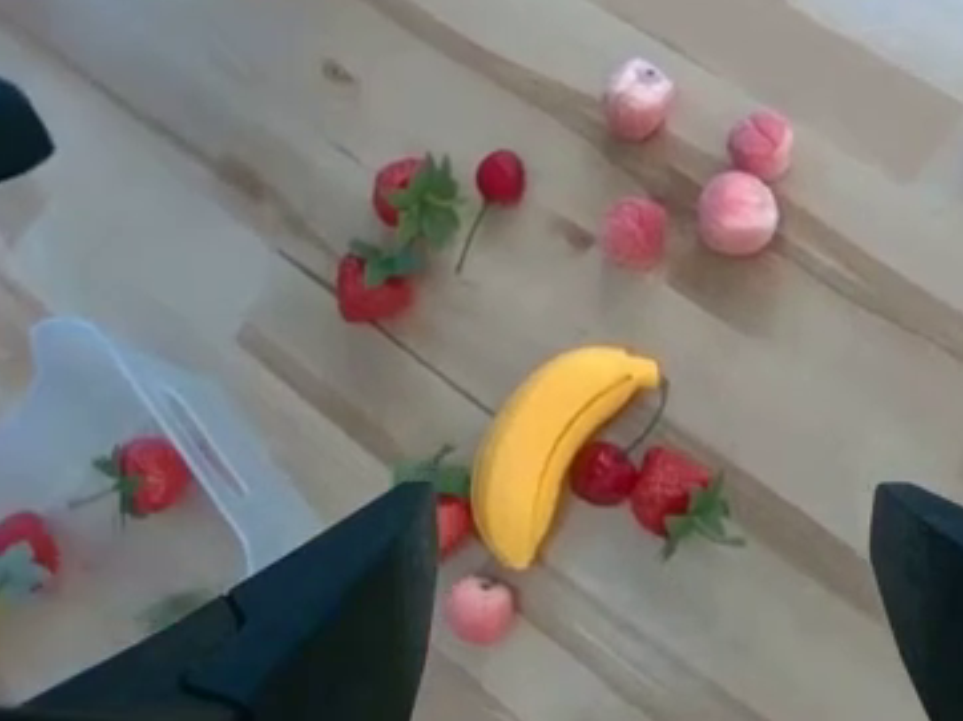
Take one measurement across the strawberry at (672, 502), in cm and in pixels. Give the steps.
Real size ≈ 3.4 cm
Opposite edges: (633, 515), (722, 487)
Size in pixels = √((722 - 633)² + (515 - 487)²) = 93 px
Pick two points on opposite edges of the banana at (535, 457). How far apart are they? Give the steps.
Real size ≈ 8.9 cm
Opposite edges: (479, 537), (613, 348)
Size in pixels = √((613 - 479)² + (537 - 348)²) = 232 px
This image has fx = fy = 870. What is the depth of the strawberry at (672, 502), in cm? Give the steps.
Distance from the camera = focal length × real size / size in pixels = 870 × 3.4 / 93 = 31.8 cm
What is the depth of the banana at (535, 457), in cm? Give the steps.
Distance from the camera = focal length × real size / size in pixels = 870 × 8.9 / 232 = 33.4 cm
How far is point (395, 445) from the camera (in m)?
0.370
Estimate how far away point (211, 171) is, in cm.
41.0
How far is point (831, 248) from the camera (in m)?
0.354
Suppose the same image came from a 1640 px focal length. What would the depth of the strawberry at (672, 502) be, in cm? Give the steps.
Distance from the camera = focal length × real size / size in pixels = 1640 × 3.4 / 93 = 60.0 cm
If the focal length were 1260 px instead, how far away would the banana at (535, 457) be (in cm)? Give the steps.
Distance from the camera = focal length × real size / size in pixels = 1260 × 8.9 / 232 = 48.3 cm
